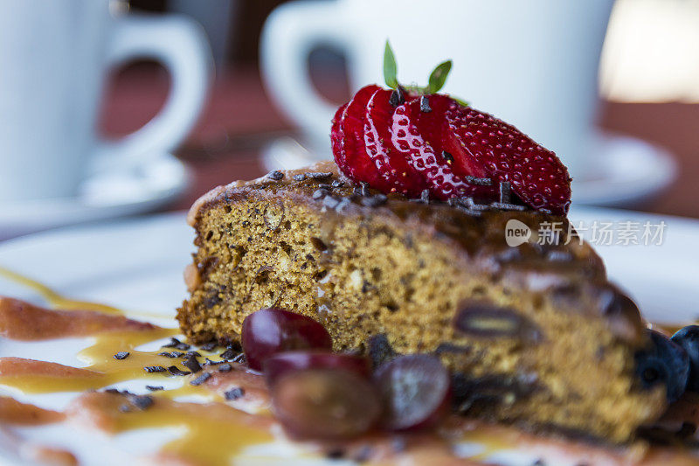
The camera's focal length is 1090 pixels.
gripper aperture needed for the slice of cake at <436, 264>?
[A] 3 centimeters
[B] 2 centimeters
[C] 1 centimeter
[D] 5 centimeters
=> D
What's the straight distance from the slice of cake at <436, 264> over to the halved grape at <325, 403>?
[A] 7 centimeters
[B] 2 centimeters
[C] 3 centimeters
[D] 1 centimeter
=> C
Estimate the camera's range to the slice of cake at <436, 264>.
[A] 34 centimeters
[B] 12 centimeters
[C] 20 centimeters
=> C
